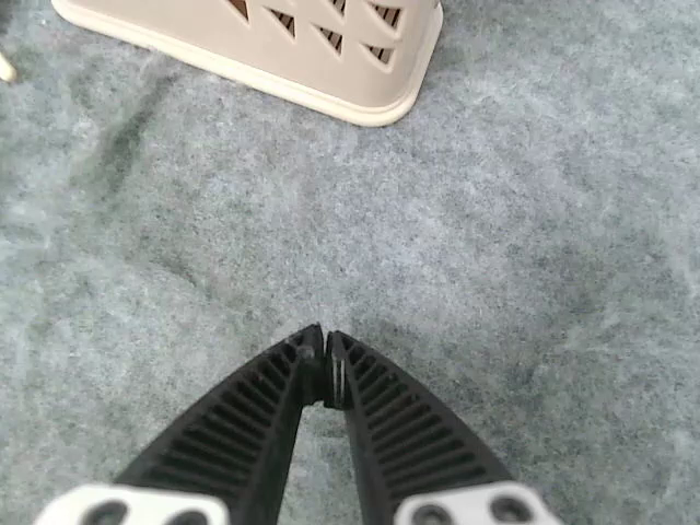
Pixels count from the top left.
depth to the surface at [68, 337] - 0.151 m
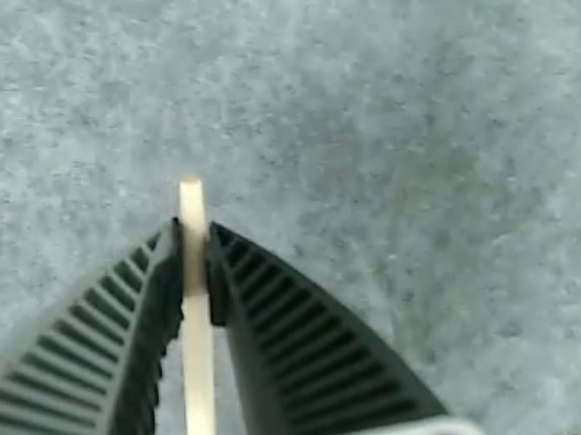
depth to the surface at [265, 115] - 0.217 m
